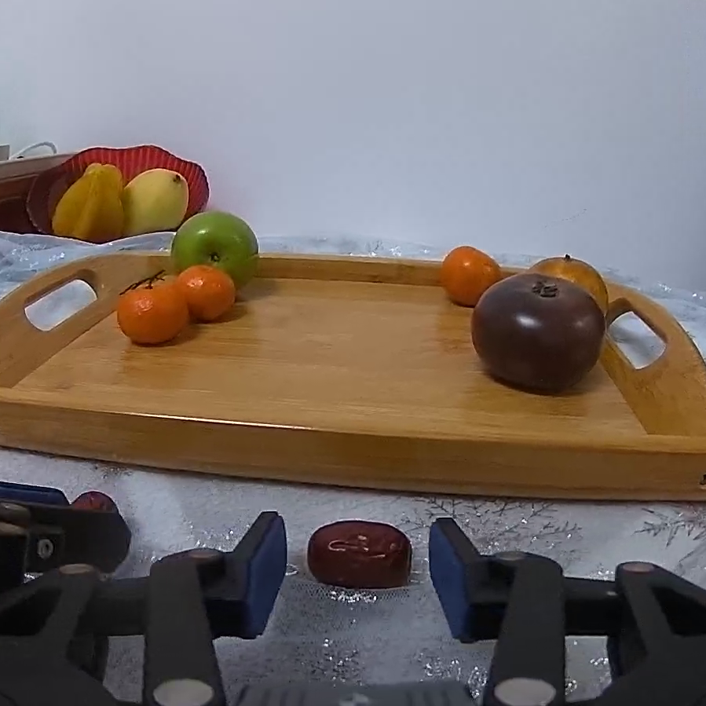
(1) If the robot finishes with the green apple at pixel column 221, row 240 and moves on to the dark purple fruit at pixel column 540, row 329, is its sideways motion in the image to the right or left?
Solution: right
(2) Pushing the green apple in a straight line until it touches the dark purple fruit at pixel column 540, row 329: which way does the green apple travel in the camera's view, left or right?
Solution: right
